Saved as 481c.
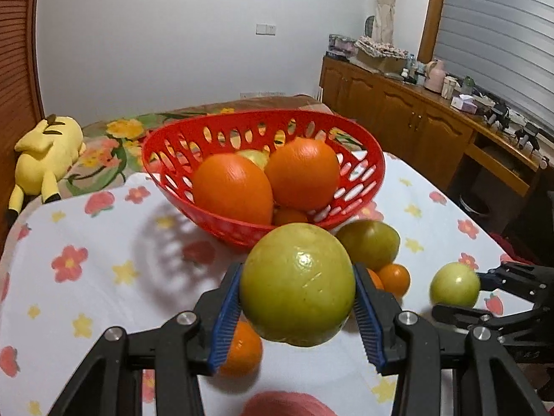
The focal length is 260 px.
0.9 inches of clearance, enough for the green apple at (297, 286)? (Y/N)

N

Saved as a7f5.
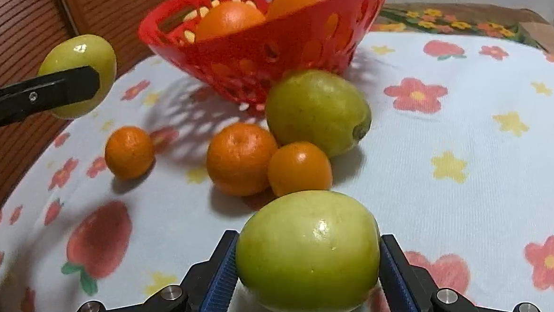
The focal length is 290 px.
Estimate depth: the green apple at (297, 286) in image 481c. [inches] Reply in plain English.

I'd say 3.5 inches.

